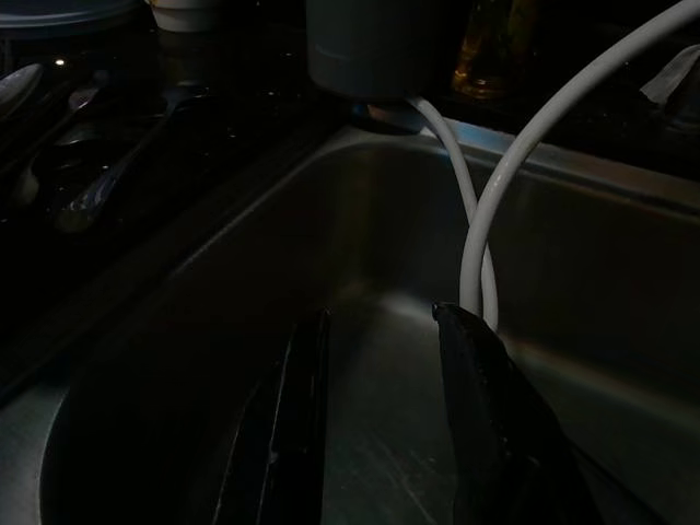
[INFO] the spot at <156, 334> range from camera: 23.8 cm
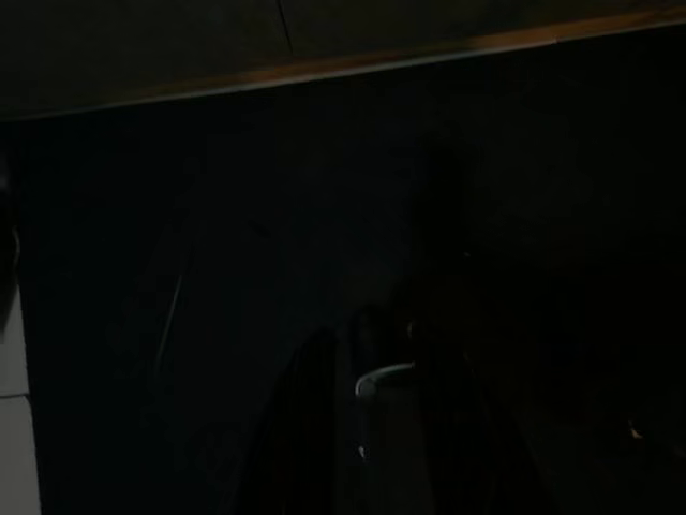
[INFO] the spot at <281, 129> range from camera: 65.1 cm
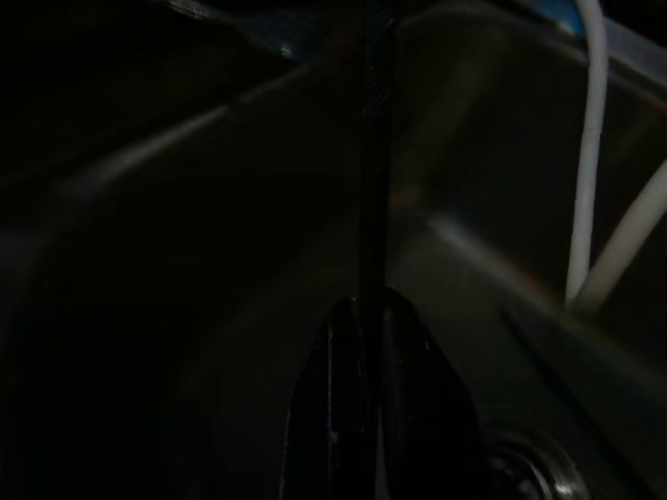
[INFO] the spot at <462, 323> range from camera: 36.5 cm
